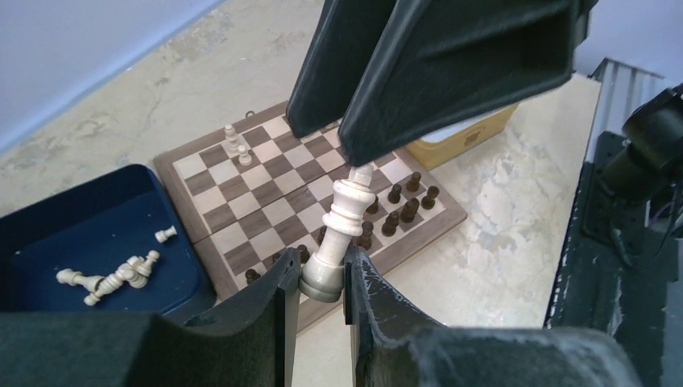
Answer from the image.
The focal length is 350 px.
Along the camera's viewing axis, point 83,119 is 0.504 meters out.
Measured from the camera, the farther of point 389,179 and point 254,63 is point 254,63.
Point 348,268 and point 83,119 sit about 0.563 meters from each other.
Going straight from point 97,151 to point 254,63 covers 0.274 meters.
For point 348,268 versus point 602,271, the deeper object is point 602,271.
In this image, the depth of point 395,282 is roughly 0.396 meters.
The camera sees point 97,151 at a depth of 0.475 meters.
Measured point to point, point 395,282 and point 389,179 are 0.128 meters apart.
